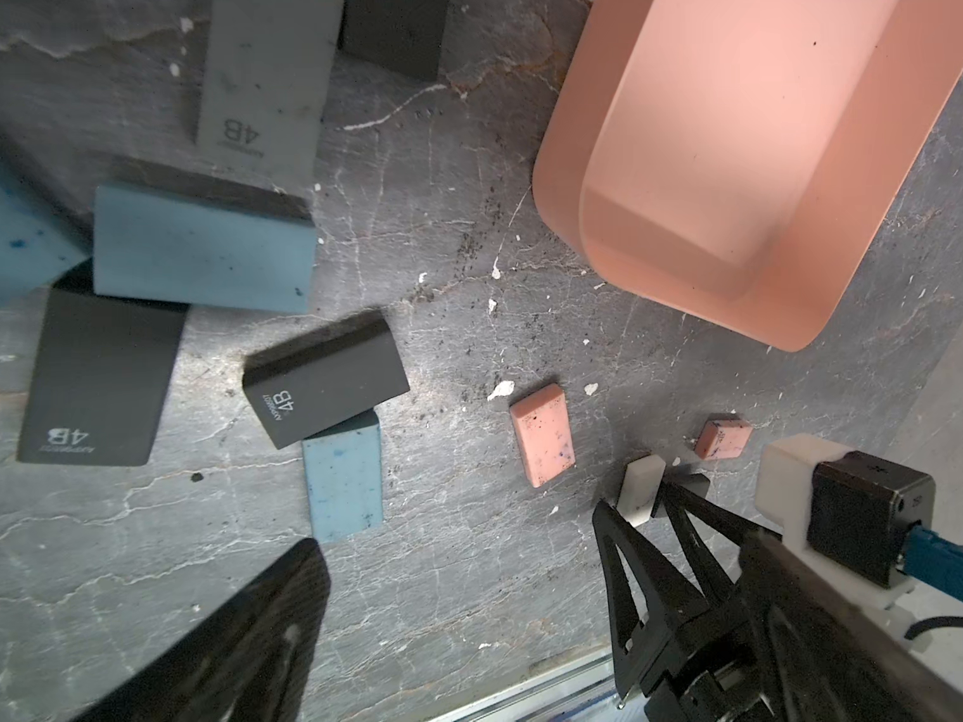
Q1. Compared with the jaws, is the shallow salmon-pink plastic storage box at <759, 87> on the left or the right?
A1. right

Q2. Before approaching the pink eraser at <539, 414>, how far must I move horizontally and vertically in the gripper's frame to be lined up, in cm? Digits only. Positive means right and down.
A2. (0.2, 2.8)

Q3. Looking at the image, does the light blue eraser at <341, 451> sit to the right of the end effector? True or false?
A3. false

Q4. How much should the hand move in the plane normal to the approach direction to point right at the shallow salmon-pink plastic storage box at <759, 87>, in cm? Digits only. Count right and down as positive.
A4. (10.0, -9.1)

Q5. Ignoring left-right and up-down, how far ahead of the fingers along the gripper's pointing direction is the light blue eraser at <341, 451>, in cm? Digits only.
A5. 4.9

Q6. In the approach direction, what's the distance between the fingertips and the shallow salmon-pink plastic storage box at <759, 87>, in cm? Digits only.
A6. 15.1

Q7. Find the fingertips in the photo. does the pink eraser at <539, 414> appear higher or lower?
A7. higher

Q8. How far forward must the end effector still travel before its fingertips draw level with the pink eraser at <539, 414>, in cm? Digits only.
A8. 8.8

